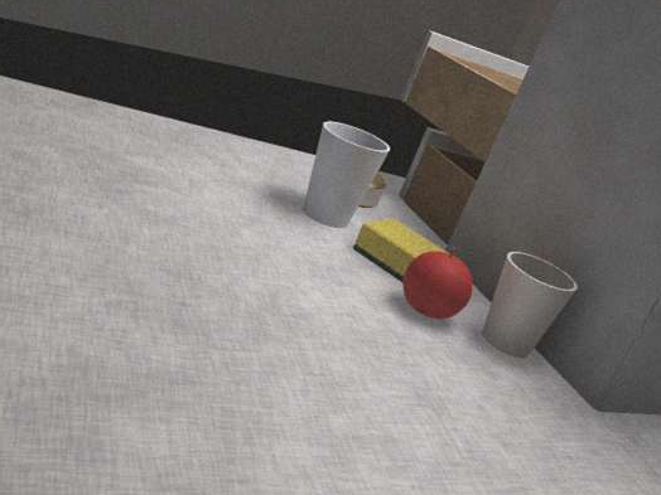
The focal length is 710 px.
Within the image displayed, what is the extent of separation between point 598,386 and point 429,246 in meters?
0.23

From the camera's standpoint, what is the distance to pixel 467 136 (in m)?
0.89

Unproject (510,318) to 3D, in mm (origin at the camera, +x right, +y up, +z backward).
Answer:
(170, -66, -673)

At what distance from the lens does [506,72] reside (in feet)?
3.49

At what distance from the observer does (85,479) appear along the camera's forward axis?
0.38m

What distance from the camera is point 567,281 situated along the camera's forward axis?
2.268 ft

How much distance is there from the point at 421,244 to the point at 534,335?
0.16m

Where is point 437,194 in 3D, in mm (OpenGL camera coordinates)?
(140, 70, -926)

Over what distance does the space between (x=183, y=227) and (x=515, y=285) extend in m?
0.32

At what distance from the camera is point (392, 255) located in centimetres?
75.5

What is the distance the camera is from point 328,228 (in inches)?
32.14

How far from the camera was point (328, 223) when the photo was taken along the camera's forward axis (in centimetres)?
82.0

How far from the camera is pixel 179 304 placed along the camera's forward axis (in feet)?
1.84

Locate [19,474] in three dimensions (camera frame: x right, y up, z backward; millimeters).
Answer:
(-155, -113, -368)

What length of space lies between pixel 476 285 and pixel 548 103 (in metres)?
0.22

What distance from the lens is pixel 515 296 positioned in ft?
2.18
